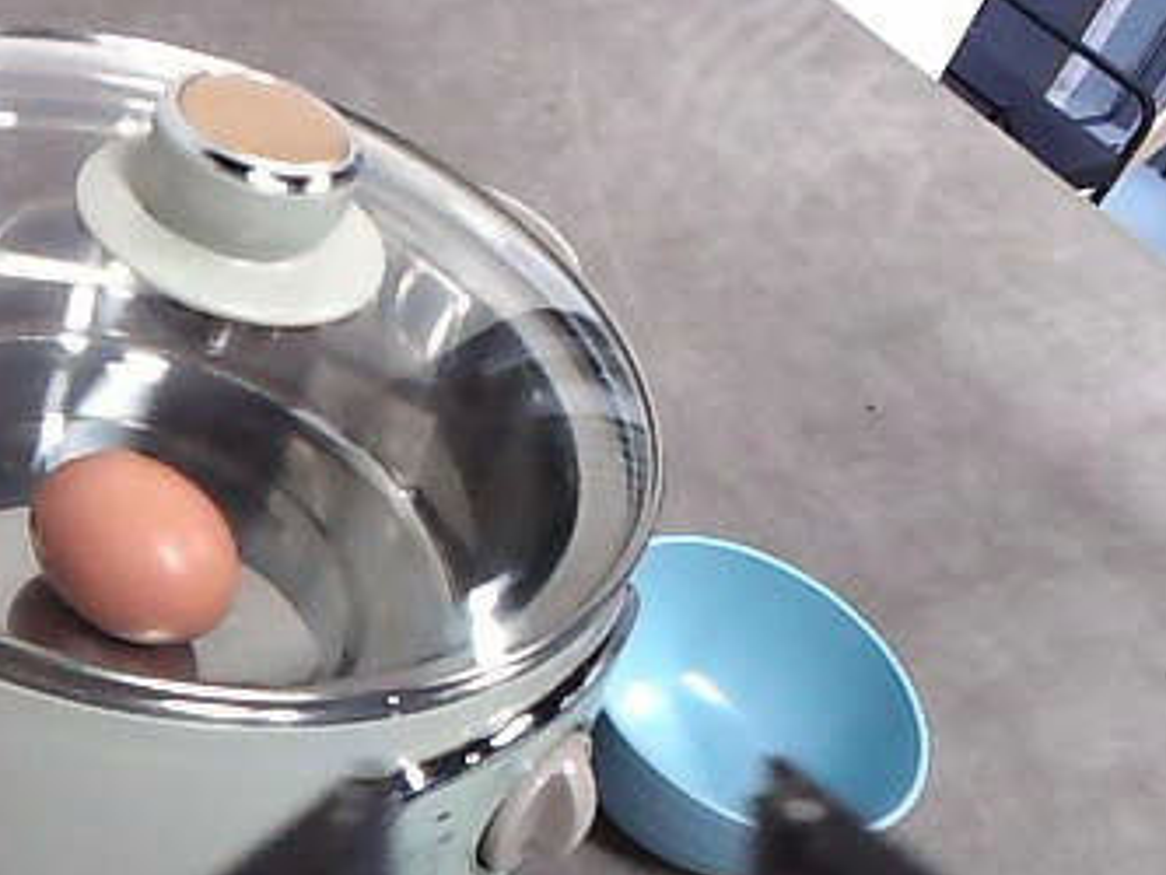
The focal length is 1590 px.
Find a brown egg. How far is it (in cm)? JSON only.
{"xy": [138, 547], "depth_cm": 38.9}
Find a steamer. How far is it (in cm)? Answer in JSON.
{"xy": [57, 698], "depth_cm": 28.6}
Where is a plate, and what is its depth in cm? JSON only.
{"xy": [751, 698], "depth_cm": 52.7}
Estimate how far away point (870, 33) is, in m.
1.101
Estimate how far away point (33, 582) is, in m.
0.430
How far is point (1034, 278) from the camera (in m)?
0.905
